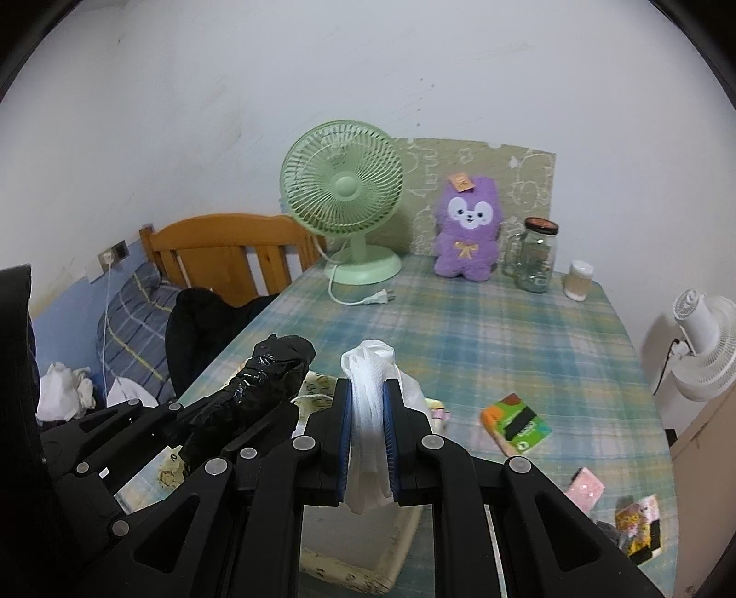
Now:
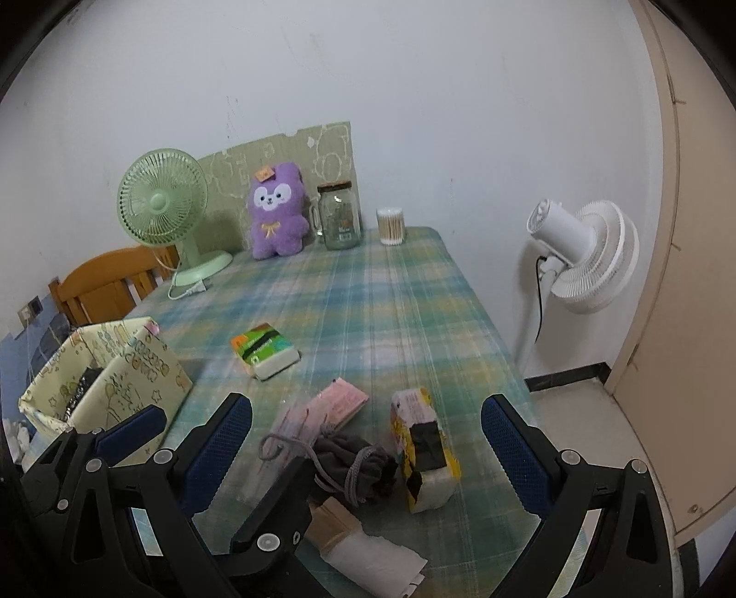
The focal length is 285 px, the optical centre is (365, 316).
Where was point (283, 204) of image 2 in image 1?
[484, 226]
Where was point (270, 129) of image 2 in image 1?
[471, 132]
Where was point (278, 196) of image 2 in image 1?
[480, 215]
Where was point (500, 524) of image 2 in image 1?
out of view
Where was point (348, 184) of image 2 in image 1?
[556, 230]
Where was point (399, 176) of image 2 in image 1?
[587, 226]
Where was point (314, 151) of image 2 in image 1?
[515, 173]
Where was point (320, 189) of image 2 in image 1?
[528, 225]
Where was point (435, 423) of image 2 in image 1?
[659, 520]
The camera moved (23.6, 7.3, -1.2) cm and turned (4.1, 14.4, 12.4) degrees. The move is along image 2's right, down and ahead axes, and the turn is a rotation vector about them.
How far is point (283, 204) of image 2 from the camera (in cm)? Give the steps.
In image 1: (484, 226)
Lens distortion: too large to triangulate
Depth by eye ~ 55.8 cm
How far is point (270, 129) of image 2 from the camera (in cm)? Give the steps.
In image 1: (471, 132)
Lens distortion: too large to triangulate
Depth by eye ~ 53.5 cm
